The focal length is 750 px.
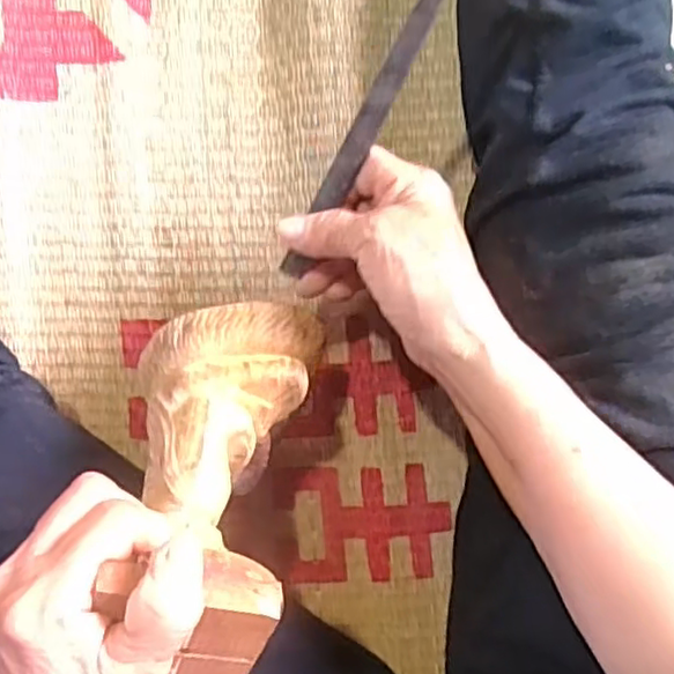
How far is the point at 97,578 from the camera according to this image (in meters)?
0.259

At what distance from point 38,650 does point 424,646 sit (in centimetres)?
27.0

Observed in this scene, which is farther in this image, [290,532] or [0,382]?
[290,532]

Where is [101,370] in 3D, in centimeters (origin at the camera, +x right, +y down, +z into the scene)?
(-14.9, 2.2, 47.2)

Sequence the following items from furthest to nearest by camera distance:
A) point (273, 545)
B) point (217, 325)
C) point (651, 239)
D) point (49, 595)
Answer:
point (273, 545) → point (217, 325) → point (651, 239) → point (49, 595)

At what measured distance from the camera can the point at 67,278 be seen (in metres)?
0.474

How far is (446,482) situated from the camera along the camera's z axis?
1.503 feet

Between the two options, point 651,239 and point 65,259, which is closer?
point 651,239

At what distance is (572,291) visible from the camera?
35.0cm

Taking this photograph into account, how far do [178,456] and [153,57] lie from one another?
0.876 feet

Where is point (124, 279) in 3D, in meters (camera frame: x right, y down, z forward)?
(-0.132, -0.035, 0.470)

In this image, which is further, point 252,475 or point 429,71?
point 429,71

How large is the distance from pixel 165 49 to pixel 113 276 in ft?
0.466

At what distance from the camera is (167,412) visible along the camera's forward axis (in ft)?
1.178

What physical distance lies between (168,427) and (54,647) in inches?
4.70

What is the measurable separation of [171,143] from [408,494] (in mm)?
260

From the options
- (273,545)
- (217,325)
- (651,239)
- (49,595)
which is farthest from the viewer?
(273,545)

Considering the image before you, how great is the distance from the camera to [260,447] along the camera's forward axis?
0.399 m

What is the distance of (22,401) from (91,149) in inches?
6.61

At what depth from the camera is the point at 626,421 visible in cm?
34.0

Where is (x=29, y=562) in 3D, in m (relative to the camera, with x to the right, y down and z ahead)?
(-0.111, 0.082, 0.265)

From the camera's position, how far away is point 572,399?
336 mm

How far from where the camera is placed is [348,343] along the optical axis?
0.459 metres
